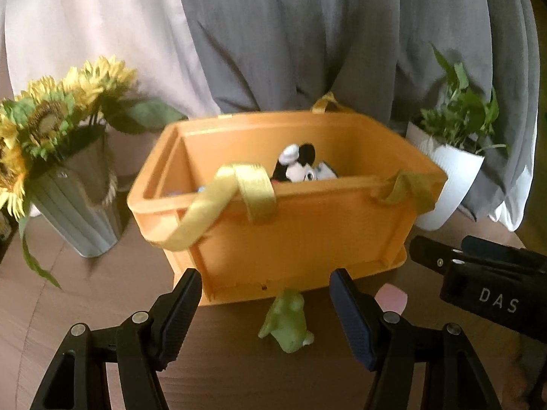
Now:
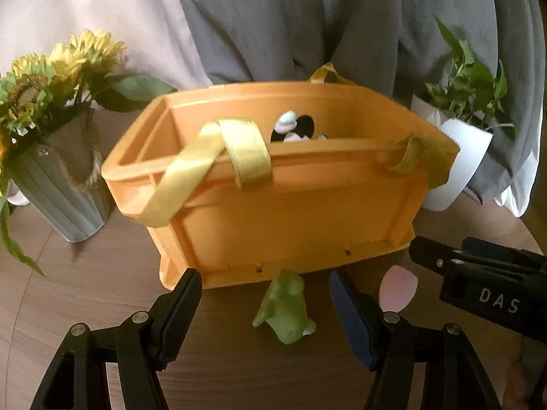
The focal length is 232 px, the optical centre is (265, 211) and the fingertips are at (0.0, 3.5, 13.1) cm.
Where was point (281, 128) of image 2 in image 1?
[285, 160]
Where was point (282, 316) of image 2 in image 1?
[285, 328]
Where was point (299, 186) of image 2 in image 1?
[301, 219]
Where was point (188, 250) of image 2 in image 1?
[203, 271]
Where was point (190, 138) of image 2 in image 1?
[201, 166]
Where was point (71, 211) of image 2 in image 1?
[86, 228]
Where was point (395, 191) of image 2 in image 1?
[387, 219]
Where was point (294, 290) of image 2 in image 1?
[296, 306]
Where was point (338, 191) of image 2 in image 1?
[335, 220]
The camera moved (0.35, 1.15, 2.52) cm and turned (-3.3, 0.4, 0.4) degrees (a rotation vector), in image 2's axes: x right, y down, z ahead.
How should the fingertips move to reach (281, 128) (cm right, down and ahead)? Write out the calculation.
Match in image 1: (285, 160)
Lens distortion: too large to triangulate
Depth ≈ 21.5 cm
Right of the camera ≈ 1.6 cm
Down from the camera ≈ -8.1 cm
From the fingertips = (right, down, depth) - fingertips = (1.6, -8.1, 21.5) - (0.0, 3.5, 13.1) = (1.6, -11.6, 8.4) cm
Is that point where the fingertips would close? no
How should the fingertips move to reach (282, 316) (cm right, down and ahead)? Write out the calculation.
Match in image 1: (285, 328)
Lens distortion: too large to triangulate
Depth ≈ 15.9 cm
Right of the camera ≈ 1.3 cm
Down from the camera ≈ 7.8 cm
From the fingertips = (right, down, depth) - fingertips = (1.3, 7.8, 15.9) - (0.0, 3.5, 13.1) = (1.3, 4.3, 2.8) cm
Is that point where the fingertips would close? no
